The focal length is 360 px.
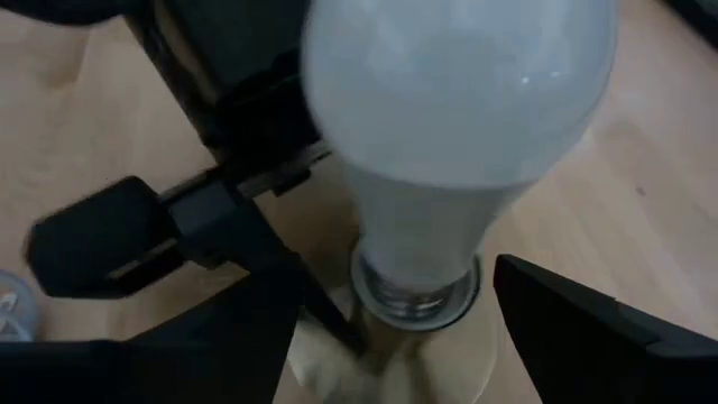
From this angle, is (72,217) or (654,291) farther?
(654,291)

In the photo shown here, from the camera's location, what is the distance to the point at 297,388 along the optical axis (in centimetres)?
16.1

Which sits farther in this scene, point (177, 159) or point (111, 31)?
point (111, 31)

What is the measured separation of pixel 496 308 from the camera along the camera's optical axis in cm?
18.5

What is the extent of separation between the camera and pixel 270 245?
0.144m

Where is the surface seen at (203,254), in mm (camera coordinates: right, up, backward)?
(-59, -19, -139)

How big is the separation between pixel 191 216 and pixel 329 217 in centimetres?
8.7

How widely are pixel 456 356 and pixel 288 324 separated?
0.109 metres

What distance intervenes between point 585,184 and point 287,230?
0.613ft

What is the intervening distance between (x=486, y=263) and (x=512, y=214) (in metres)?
0.037

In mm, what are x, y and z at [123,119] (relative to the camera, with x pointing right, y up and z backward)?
(-153, 55, -235)

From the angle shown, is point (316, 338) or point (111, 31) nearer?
point (316, 338)

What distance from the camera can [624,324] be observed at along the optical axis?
0.213 ft

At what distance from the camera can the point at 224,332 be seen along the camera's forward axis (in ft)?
0.206

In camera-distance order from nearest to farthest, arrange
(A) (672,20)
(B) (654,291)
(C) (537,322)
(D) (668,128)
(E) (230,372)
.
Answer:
(E) (230,372) → (C) (537,322) → (B) (654,291) → (D) (668,128) → (A) (672,20)

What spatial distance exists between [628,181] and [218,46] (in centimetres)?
25.3

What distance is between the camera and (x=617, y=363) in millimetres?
62

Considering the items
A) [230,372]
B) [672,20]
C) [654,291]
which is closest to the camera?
[230,372]

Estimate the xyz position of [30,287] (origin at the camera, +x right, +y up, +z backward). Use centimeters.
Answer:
(-16.0, -4.1, -17.7)

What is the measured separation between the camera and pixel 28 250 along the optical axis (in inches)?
4.65

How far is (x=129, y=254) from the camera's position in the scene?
0.409 ft

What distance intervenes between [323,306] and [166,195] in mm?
77

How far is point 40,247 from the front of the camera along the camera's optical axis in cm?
11.9
